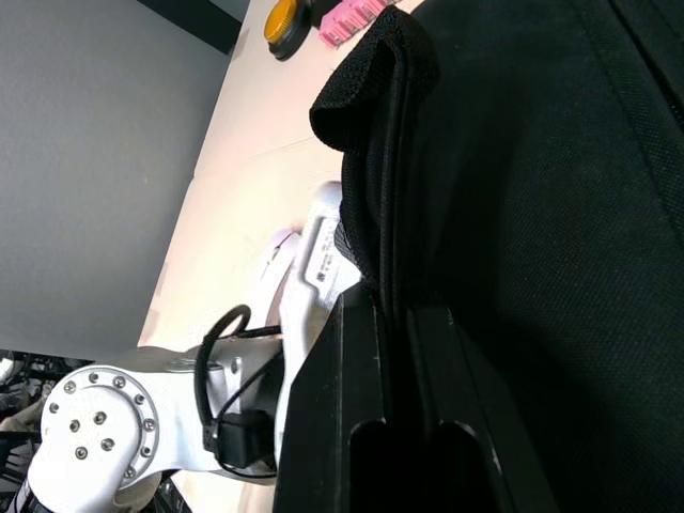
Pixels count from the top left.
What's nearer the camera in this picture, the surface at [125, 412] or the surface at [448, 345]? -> the surface at [448, 345]
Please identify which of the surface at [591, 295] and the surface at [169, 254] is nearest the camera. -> the surface at [591, 295]
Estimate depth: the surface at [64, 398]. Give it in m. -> approximately 0.190m
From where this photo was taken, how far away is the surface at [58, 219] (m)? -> approximately 0.637m
